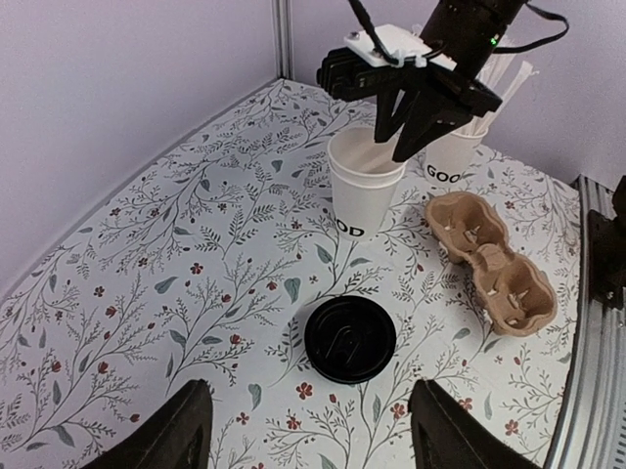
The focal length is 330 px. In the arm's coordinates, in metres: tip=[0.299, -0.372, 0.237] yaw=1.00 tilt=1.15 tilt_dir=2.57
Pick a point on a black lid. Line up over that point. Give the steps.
Black lid: pixel (350, 331)
Where the gripper would land: (309, 443)
Error right in the picture ≈ 0.041 m
Error up in the picture ≈ 0.112 m
Picture right, in the arm's axes = (cos(yaw), sin(yaw)) = (cos(1.00), sin(1.00)) = (0.540, 0.841)
Picture up, in the arm's axes = (-sin(yaw), cos(yaw)) = (-0.841, 0.540)
Move = error right * picture right + error up * picture up = 0.041 * (0.540, 0.841) + 0.112 * (-0.841, 0.540) = (-0.072, 0.095) m
Target = tip + move = (0.299, -0.372) + (-0.072, 0.095) = (0.227, -0.277) m
Distance to move = sqrt((-0.072)^2 + 0.095^2) = 0.119 m
Lined up before the move (within 0.02 m)? 0.119 >= 0.02, so no
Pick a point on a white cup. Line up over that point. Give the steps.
White cup: pixel (366, 176)
Where the gripper would land: (309, 443)
Error right in the picture ≈ 0.054 m
Error up in the picture ≈ 0.228 m
Picture right, in the arm's axes = (cos(yaw), sin(yaw)) = (cos(1.00), sin(1.00)) = (0.540, 0.841)
Picture up, in the arm's axes = (-sin(yaw), cos(yaw)) = (-0.841, 0.540)
Move = error right * picture right + error up * picture up = 0.054 * (0.540, 0.841) + 0.228 * (-0.841, 0.540) = (-0.163, 0.169) m
Target = tip + move = (0.299, -0.372) + (-0.163, 0.169) = (0.136, -0.203) m
Distance to move = sqrt((-0.163)^2 + 0.169^2) = 0.235 m
Lined up before the move (within 0.02 m)? 0.235 >= 0.02, so no
